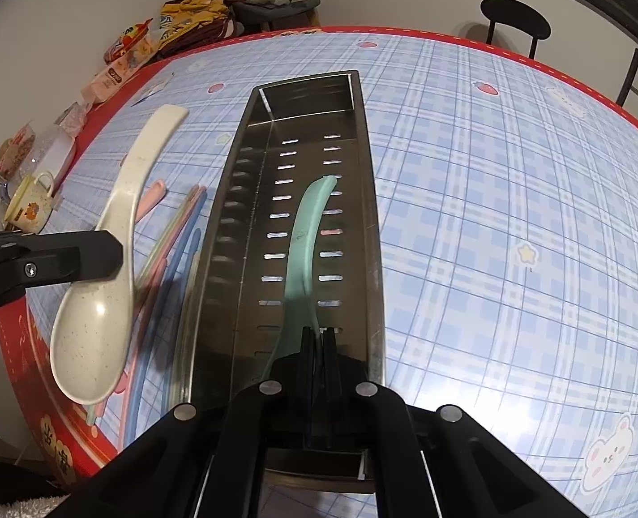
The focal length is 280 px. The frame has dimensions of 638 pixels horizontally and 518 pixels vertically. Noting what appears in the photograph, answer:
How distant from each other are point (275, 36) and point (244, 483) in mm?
579

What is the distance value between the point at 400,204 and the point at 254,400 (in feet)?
0.502

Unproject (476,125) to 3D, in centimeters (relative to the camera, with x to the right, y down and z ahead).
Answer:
(14.4, -12.3, 20.1)

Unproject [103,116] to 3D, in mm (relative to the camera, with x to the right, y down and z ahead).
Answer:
(-517, -348, 444)

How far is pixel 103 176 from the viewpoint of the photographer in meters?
0.298

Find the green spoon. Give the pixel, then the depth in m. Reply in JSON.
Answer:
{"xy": [305, 239], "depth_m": 0.137}

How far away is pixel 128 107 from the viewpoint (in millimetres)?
405

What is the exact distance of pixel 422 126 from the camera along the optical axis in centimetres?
21.0

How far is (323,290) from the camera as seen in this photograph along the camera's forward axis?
164 mm

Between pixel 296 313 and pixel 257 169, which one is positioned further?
pixel 257 169

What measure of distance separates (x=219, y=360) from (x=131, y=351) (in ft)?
0.322

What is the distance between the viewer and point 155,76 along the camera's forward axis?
45.2 centimetres

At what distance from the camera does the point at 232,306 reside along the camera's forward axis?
16.2 centimetres

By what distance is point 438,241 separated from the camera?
0.163m

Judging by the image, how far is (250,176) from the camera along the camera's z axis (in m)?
0.197

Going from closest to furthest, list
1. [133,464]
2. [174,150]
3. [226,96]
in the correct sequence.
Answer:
[133,464], [174,150], [226,96]

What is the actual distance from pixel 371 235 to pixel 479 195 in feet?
0.349

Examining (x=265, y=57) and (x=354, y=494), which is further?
(x=265, y=57)
